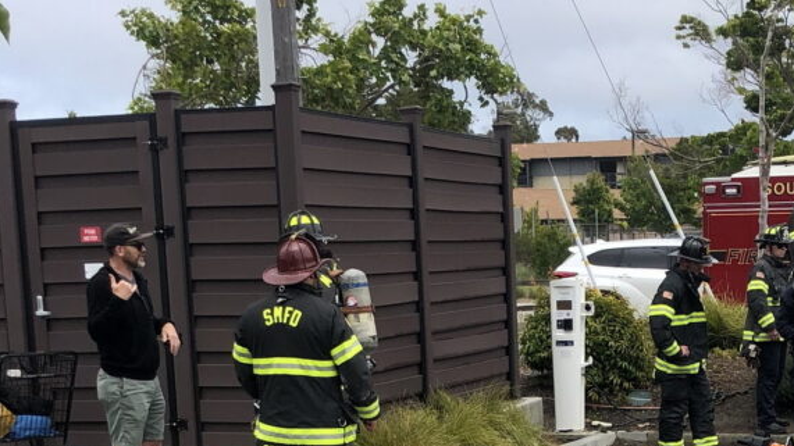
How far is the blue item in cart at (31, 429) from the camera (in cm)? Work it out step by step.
Opposite edges: (8, 434), (54, 430)
True span ≈ 32.2 cm
Span in the image = √((54 - 8)² + (434 - 430)²) = 46 px
Focal length ≈ 1180 px
Distance from the camera = focal length × true span / span in the image = 1180 × 32.2 / 46 = 826.0 cm
